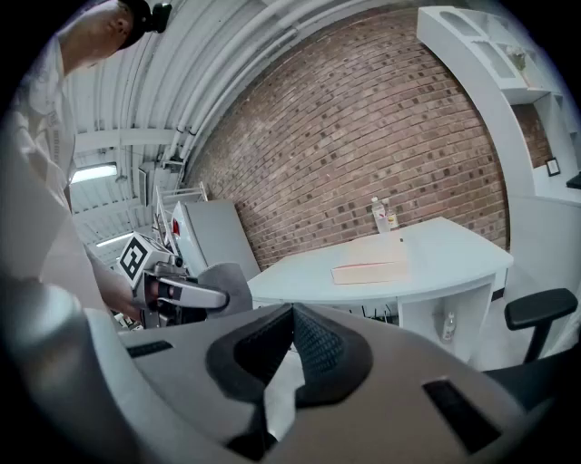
Which is nearer to the camera, would you say: the spot at pixel (406, 196) or the cloth at (227, 283)? Reply in plain English.
Answer:
That's the cloth at (227, 283).
Which is nearer to the camera, would you say: the spot at pixel (189, 191) or the box at (367, 271)? Reply in plain English.
Answer:
That's the box at (367, 271).
Which is nearer to the camera, would you say: the spot at pixel (319, 270) or the spot at pixel (372, 295)? Reply in plain English.
Answer:
That's the spot at pixel (372, 295).
Which is nearer to the camera, would you say: the spot at pixel (213, 234) or the spot at pixel (290, 131)? Reply in plain English.
Answer:
That's the spot at pixel (290, 131).
Depth to the spot at pixel (340, 250), please. Round it. Reply in plain English.
Answer:
82 centimeters.
How far is the box at (367, 271) to the cloth at (227, 283)? Round it. Reply in plain English.
Answer:
I get 38 centimeters.
What's the as-the-crow-flies distance from the spot at pixel (319, 270) to the spot at pixel (290, 131)? Round it. Reply in plain English.
Answer:
That's roughly 103 centimeters.
